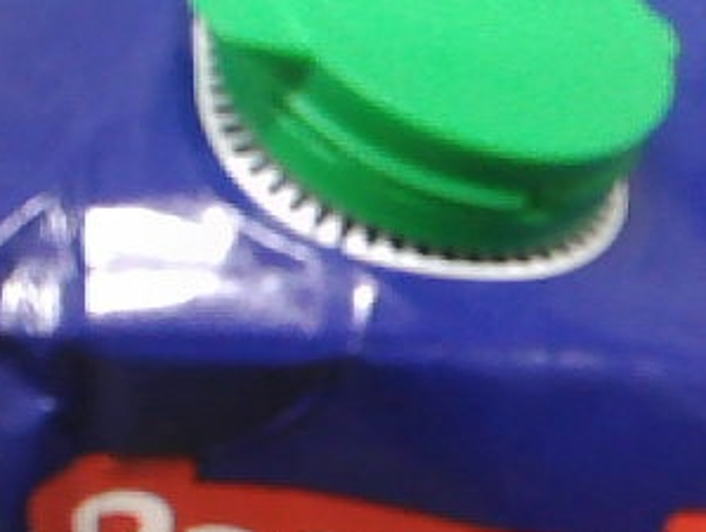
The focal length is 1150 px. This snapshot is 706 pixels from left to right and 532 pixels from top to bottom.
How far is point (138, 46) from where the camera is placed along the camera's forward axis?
7.2cm

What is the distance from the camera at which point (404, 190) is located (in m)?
0.06

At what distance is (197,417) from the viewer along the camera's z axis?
0.06 metres

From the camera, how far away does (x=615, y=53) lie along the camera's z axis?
67 mm

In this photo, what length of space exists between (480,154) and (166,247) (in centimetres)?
1.8

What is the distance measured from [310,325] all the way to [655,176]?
2.4 centimetres

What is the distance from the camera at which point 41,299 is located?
0.06 meters

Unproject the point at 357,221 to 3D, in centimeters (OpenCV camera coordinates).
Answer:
(0.0, -0.3, 6.5)

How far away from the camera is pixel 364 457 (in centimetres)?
6.5

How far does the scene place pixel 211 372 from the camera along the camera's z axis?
6.1 centimetres

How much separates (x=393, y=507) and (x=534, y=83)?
25 mm

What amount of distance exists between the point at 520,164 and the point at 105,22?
29 millimetres

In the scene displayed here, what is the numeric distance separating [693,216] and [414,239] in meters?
0.02

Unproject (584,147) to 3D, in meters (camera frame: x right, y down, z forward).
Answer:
(0.012, -0.006, 0.062)

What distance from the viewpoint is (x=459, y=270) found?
0.07 m

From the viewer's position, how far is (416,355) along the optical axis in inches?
2.46

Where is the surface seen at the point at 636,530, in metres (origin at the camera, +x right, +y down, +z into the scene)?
(0.017, 0.015, 0.070)
